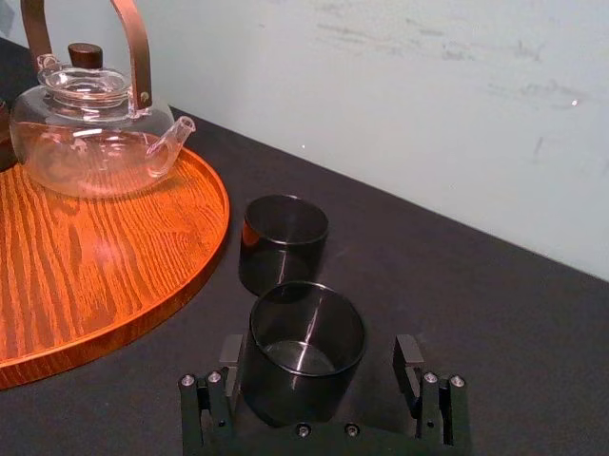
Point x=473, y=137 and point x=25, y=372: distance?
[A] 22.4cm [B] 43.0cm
B
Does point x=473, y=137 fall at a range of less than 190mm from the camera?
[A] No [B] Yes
A
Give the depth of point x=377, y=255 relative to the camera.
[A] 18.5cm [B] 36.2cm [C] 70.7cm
B
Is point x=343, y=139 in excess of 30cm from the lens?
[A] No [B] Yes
B
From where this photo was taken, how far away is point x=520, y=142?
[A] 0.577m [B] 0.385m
B
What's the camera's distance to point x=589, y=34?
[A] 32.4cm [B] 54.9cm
A
